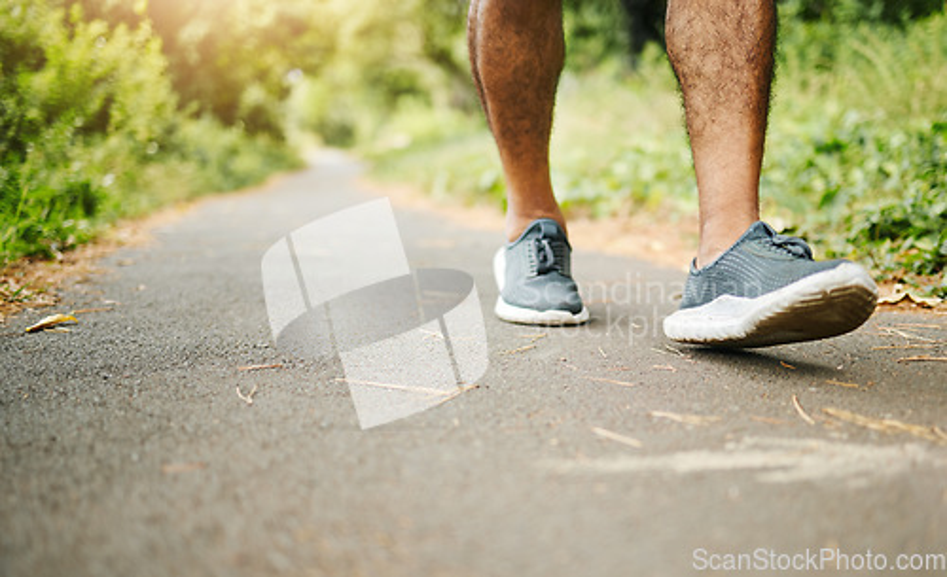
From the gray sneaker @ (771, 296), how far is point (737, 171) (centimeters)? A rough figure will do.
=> About 20 cm.
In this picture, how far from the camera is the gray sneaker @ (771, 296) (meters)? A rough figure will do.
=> About 0.91 m.
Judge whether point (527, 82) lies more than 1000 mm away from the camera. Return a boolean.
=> True
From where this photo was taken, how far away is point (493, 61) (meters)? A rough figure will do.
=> About 1.29 m.
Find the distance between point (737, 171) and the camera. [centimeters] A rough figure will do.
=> About 103 cm.
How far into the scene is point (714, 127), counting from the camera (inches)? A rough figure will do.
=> About 42 in.
